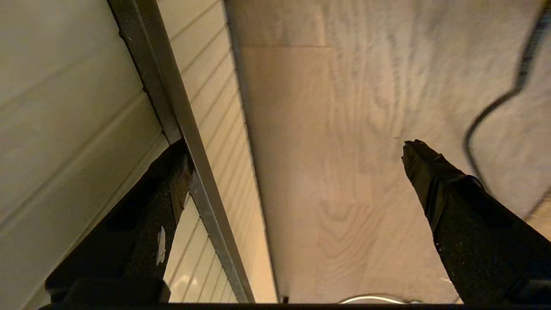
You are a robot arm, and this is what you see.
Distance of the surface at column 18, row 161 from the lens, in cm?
Roughly 9.5 centimeters.
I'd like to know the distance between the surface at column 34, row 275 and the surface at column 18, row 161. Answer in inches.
It's about 1.8 inches.
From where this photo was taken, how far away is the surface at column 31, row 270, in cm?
Looks like 10.5 centimeters.
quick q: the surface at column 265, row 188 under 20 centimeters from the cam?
No.
